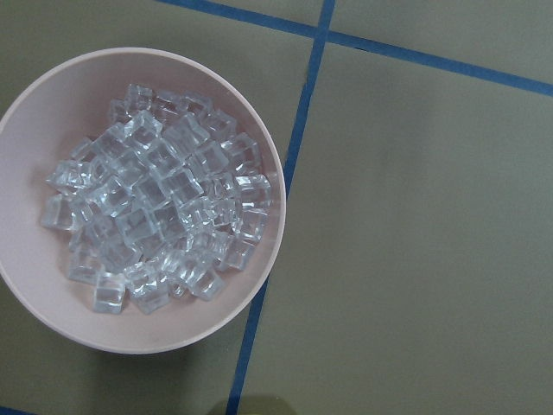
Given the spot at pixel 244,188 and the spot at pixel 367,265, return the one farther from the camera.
the spot at pixel 367,265
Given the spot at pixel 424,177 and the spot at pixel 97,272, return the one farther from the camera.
the spot at pixel 424,177
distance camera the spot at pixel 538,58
13.8 inches
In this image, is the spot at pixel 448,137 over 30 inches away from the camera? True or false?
false
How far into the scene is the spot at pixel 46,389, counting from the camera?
14.4 inches
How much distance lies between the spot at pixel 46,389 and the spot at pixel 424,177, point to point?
15.6 inches
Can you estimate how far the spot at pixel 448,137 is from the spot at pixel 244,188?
7.5 inches
